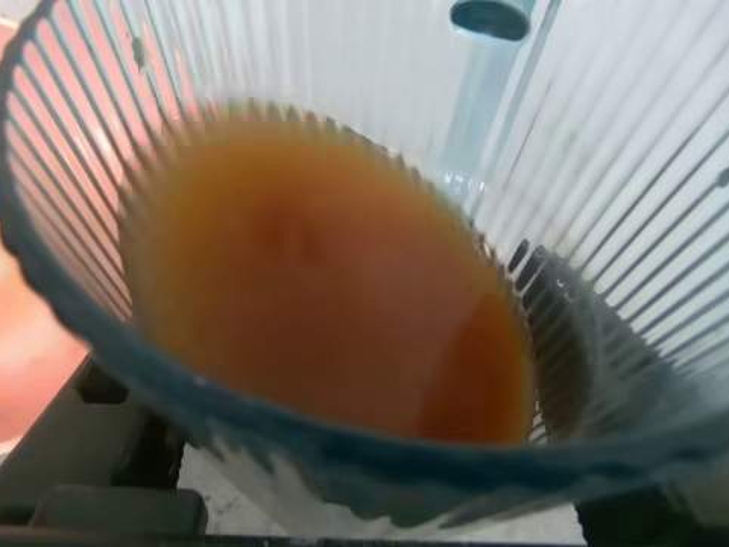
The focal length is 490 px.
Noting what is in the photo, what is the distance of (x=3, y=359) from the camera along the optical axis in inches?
6.65

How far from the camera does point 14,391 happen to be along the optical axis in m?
0.159

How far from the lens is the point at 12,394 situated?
6.24 inches

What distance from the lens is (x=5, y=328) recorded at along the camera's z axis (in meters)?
0.173
